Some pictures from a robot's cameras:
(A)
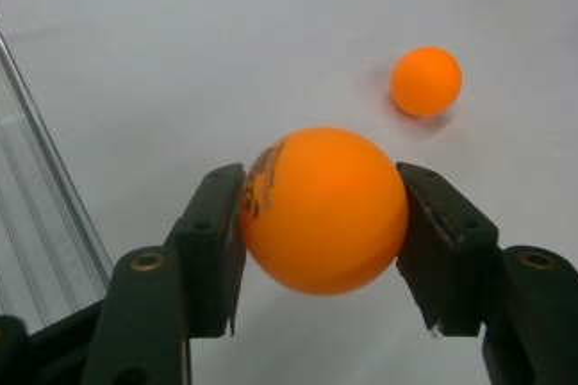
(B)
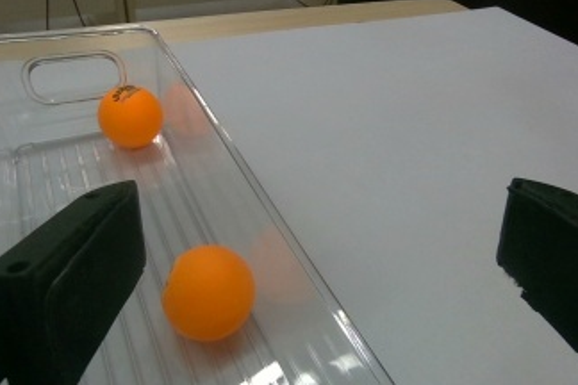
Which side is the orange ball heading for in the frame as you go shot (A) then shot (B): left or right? Left
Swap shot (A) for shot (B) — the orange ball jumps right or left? Left
